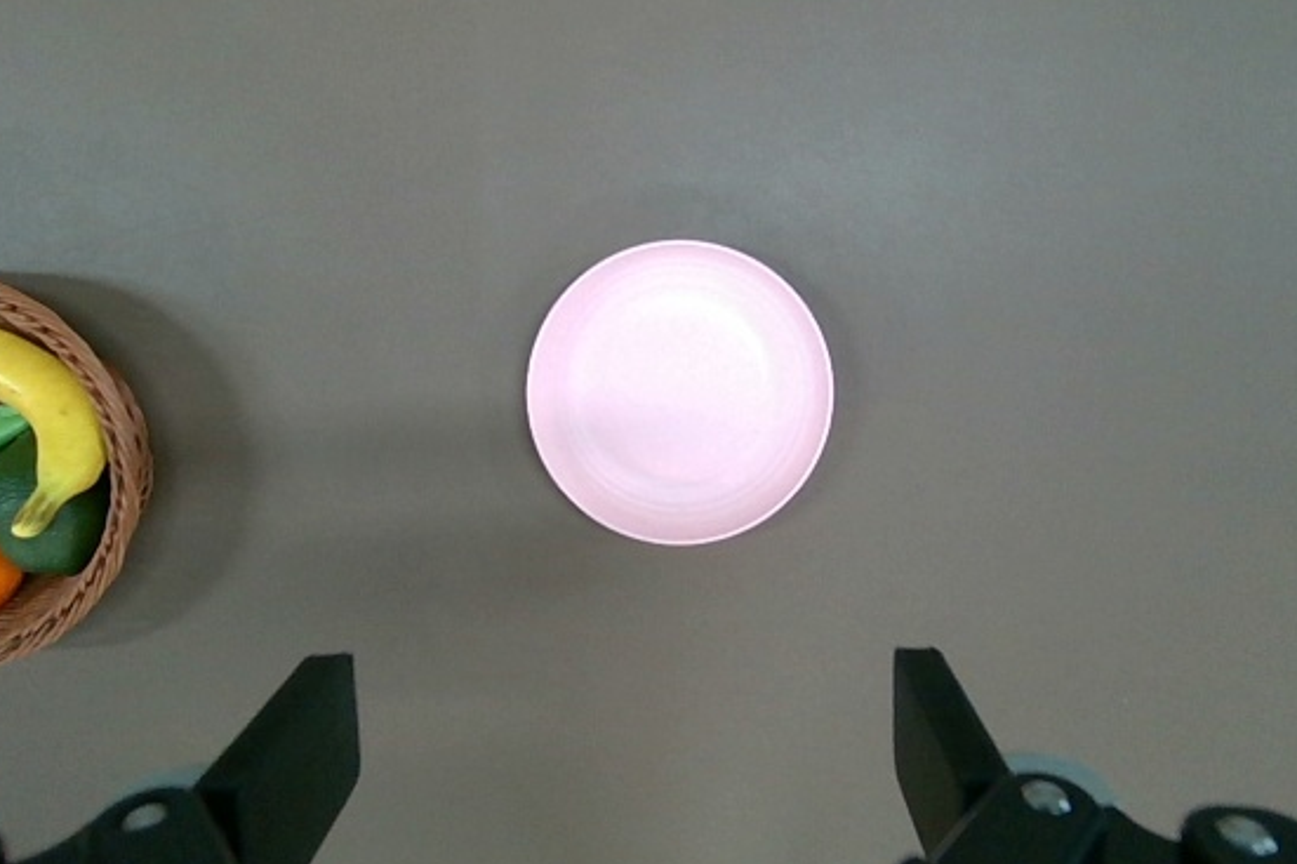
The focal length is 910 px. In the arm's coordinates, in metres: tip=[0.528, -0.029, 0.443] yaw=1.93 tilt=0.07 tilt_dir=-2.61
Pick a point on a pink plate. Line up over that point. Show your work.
Pink plate: pixel (676, 366)
Where the gripper would land: (671, 393)
Gap right in the picture ≈ 0.004 m
Gap up in the picture ≈ 0.019 m
Picture right, in the arm's axes = (cos(yaw), sin(yaw)) = (cos(1.93), sin(1.93)) = (-0.352, 0.936)
Picture up, in the arm's axes = (-sin(yaw), cos(yaw)) = (-0.936, -0.352)
Move = gap right × picture right + gap up × picture up = 0.004 × (-0.352, 0.936) + 0.019 × (-0.936, -0.352) = (-0.019, -0.003) m
Target = tip + move = (0.528, -0.029) + (-0.019, -0.003) = (0.509, -0.032) m
Length of the move = √((-0.019)² + (-0.003)²) = 0.019 m
Lined up already (within 0.02 m)? 0.019 < 0.02, so yes
